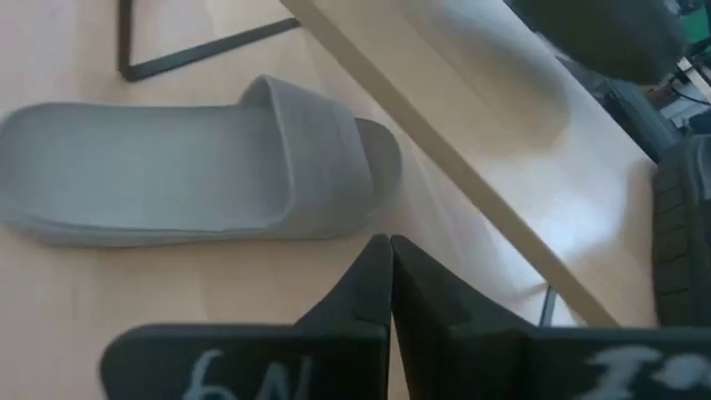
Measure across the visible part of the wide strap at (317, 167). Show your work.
Physical span ≈ 10.2 cm
Opposite edges: (286, 82), (339, 226)
Span in pixels = √((339 − 286)² + (226 − 82)²) = 153 px
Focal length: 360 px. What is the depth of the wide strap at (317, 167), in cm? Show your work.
Depth = focal length × physical span / span in pixels = 360 × 10.2 / 153 = 24.0 cm
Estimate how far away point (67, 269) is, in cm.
18.2
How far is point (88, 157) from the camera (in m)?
0.192
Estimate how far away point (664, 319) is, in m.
0.156
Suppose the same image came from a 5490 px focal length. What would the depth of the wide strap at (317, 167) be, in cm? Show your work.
Depth = focal length × physical span / span in pixels = 5490 × 10.2 / 153 = 366.0 cm
